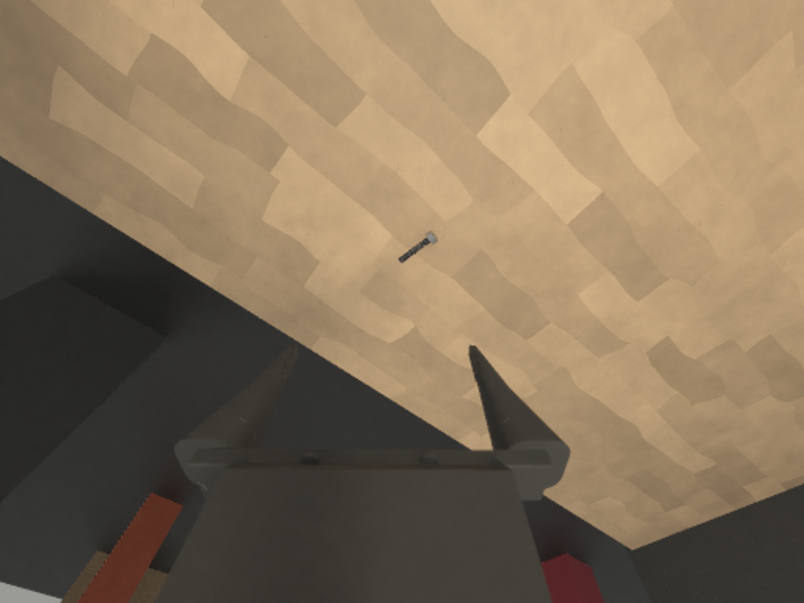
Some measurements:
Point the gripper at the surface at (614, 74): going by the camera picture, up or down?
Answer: Up, in the image.
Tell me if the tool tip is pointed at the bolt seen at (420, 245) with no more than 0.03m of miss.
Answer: No
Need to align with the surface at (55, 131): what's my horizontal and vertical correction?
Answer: Go 0.344m to the left and 0.080m up.
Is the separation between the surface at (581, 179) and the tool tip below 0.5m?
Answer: Yes
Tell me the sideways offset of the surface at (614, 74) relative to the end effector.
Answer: Roughly 0.200m to the right for the surface at (614, 74).
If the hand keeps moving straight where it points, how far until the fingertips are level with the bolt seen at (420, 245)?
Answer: That'd be 0.239m.
